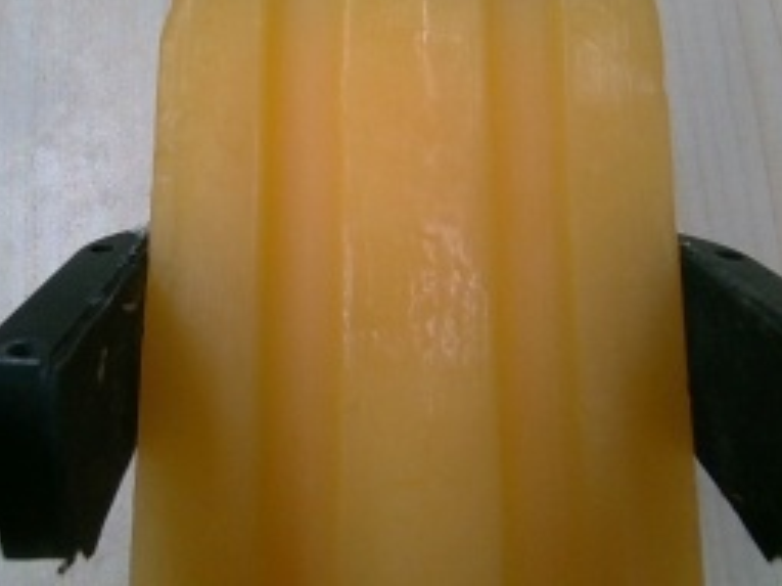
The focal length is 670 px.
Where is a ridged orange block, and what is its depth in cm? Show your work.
Pixel: (415, 421)
Edges: (151, 274), (676, 274)
Size in pixels = 676 − 151 = 525 px
Physical size ≈ 6.4 cm
Distance = focal length × physical size / size in pixels = 670 × 6.4 / 525 = 8.2 cm
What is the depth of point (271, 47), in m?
0.084
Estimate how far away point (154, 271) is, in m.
0.082
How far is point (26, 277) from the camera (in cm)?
17.4
